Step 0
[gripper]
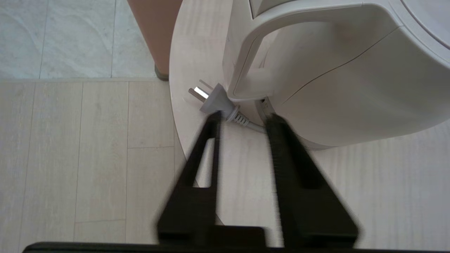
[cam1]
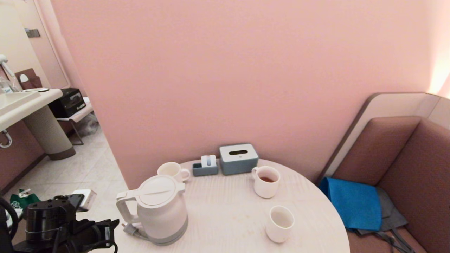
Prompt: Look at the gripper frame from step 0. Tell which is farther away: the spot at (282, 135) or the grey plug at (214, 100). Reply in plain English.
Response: The more distant is the grey plug at (214, 100).

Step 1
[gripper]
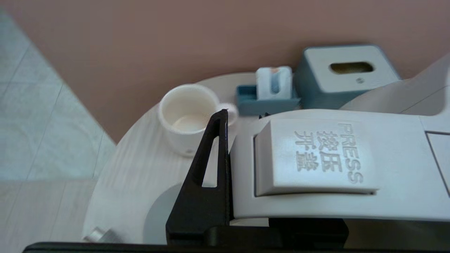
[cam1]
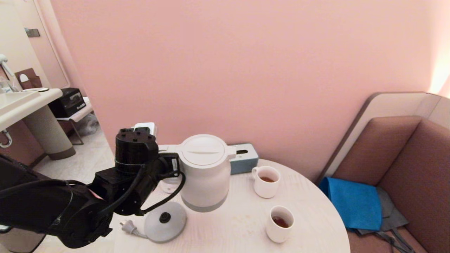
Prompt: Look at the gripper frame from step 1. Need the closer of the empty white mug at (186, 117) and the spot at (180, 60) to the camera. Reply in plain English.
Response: The empty white mug at (186, 117) is closer.

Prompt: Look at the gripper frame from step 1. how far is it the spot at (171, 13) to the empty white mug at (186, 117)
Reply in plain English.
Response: Approximately 184mm.

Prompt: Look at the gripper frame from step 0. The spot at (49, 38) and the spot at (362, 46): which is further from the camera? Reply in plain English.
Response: The spot at (49, 38), I'd say.

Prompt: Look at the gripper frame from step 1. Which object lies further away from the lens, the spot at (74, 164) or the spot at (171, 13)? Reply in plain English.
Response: My answer is the spot at (74, 164).

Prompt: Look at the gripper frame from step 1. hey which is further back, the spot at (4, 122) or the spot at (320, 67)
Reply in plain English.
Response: The spot at (4, 122) is farther.

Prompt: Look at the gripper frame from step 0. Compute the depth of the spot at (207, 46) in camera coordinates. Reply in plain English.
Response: The camera is 286mm from the spot at (207, 46).

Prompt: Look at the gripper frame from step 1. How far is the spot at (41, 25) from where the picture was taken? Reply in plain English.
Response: I'd say 411mm.

